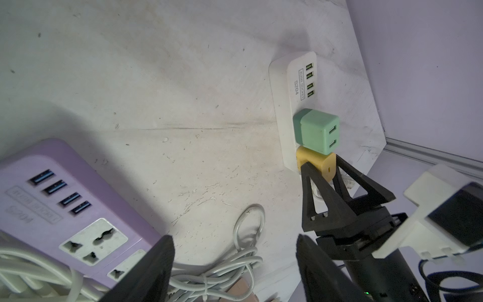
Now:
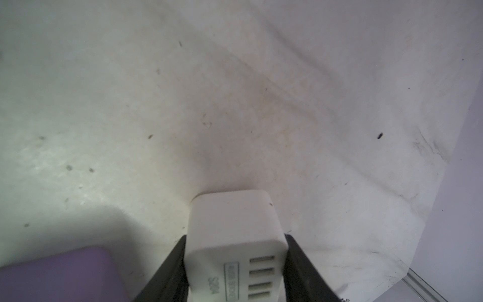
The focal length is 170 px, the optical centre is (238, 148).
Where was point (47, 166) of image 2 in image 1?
out of view
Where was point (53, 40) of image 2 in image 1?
out of view
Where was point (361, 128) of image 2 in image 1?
out of view
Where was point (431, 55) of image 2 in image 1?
out of view
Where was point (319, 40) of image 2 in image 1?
out of view
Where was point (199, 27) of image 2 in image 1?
out of view
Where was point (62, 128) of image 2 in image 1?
out of view
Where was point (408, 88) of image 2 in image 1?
out of view
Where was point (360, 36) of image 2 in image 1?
out of view
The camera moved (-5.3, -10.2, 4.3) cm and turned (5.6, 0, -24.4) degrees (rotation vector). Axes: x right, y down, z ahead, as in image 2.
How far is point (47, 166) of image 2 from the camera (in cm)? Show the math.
In image 1: out of view, so can't triangulate
Depth ≈ 6.7 cm
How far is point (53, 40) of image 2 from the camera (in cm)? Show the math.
In image 1: out of view, so can't triangulate
Depth ≈ 5.3 cm
